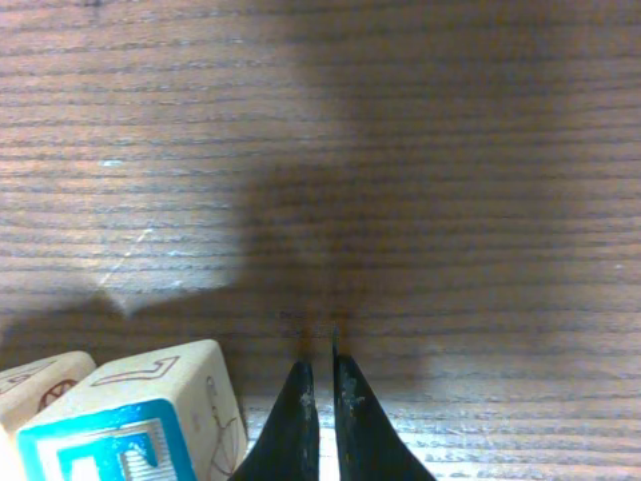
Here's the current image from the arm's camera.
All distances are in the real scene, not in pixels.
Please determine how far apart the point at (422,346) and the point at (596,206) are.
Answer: 5.0 centimetres
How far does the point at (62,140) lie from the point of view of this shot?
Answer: 9.9 centimetres
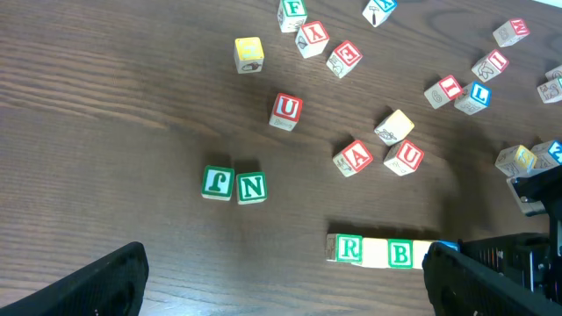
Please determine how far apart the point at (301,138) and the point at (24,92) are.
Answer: 31.1 centimetres
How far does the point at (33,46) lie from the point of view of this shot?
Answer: 31.9 centimetres
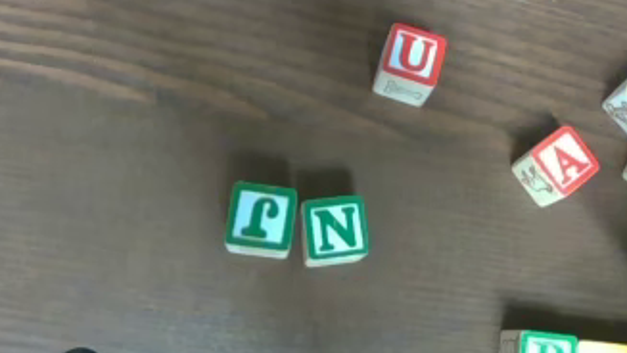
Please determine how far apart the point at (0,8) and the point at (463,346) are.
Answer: 29.9 centimetres
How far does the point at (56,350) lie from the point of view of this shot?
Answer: 30.9 centimetres
